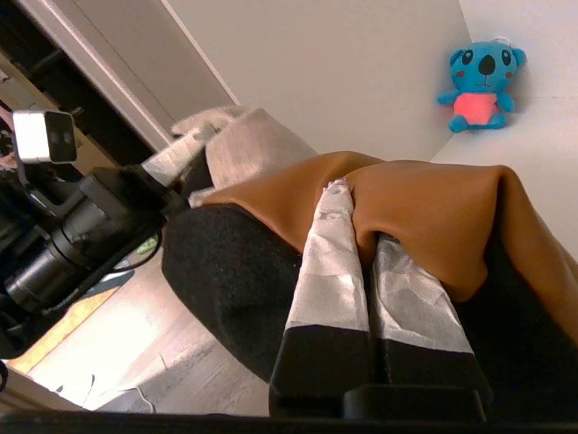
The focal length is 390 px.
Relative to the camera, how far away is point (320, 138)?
61.8 cm

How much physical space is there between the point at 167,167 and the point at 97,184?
55mm

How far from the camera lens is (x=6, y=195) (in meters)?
0.347

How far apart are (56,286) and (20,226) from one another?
0.059 metres

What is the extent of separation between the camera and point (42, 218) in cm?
35.1

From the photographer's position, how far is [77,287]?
362mm

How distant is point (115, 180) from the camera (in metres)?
0.330

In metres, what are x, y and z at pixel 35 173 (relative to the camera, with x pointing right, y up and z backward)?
(-0.210, 0.036, -0.342)

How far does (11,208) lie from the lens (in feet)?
1.136

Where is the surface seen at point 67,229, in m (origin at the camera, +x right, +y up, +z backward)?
(-0.183, -0.010, -0.339)

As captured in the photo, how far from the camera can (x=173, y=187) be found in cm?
35.1

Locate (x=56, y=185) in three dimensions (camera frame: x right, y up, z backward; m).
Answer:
(-0.197, 0.026, -0.348)

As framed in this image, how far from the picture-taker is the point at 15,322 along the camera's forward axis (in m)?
0.370

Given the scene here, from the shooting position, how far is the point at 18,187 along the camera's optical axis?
35.2 centimetres
